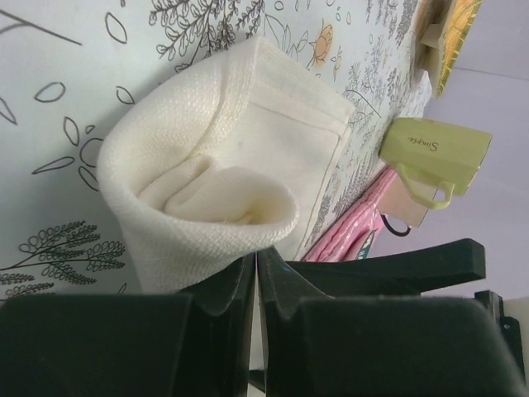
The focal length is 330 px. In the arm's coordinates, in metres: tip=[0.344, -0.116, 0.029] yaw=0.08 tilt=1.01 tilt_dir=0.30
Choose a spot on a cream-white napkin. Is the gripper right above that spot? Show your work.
Cream-white napkin: pixel (216, 169)
Going straight down, the gripper lands at: (228, 228)
Offset right in the picture ≈ -0.008 m
Offset up in the picture ≈ 0.040 m
Picture right, in the arm's axes = (cos(yaw), sin(yaw)) = (cos(0.08), sin(0.08)) = (0.997, 0.080)
Picture up, in the arm's axes = (-sin(yaw), cos(yaw)) = (-0.080, 0.997)
Move = offset right * picture right + offset up * picture up = -0.008 * (0.997, 0.080) + 0.040 * (-0.080, 0.997) = (-0.011, 0.039) m
Goal = tip + move = (0.344, -0.116) + (-0.011, 0.039) = (0.333, -0.077) m
Length of the move = sqrt((-0.011)^2 + 0.039^2) = 0.041 m
Lined up (within 0.02 m)? 0.041 >= 0.02, so no
